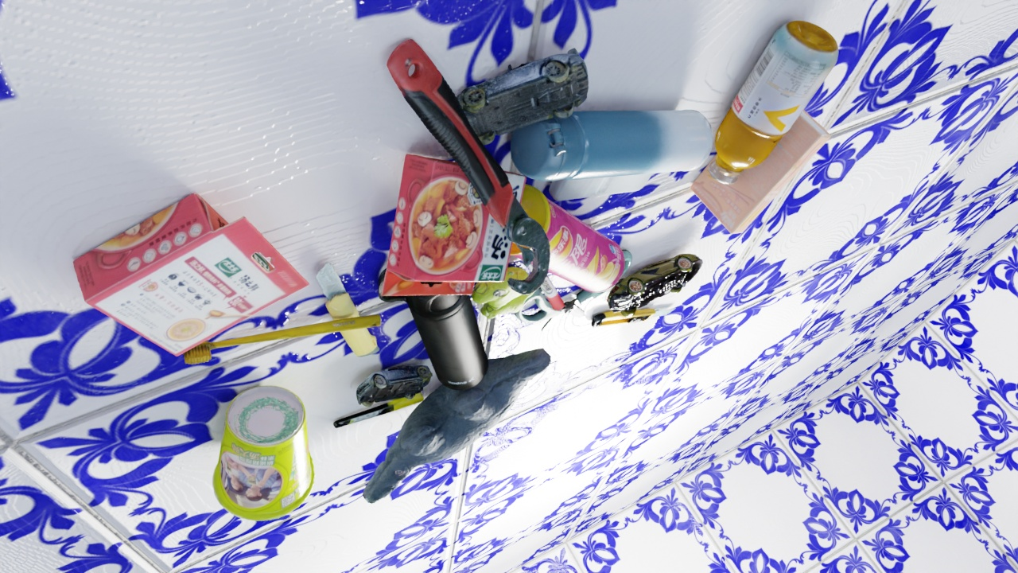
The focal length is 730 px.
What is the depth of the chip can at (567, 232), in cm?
79.7
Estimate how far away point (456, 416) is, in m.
0.943
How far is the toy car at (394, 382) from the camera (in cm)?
90.4
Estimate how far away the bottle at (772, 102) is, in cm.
78.9
